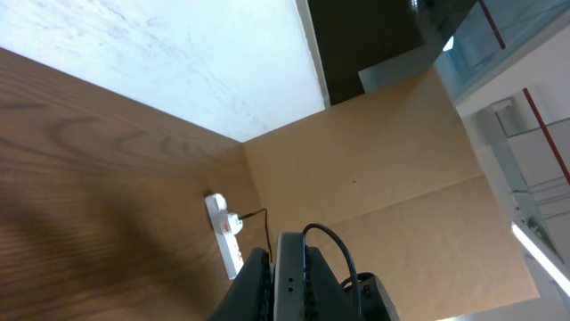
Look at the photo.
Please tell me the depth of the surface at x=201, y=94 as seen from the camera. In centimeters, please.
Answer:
Roughly 61.9 cm.
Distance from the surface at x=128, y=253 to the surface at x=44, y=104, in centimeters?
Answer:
It's about 23.2 cm.
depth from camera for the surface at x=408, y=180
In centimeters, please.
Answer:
99.1 cm.
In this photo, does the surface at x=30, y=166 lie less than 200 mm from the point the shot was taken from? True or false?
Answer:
false
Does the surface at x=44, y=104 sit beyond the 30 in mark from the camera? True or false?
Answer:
false
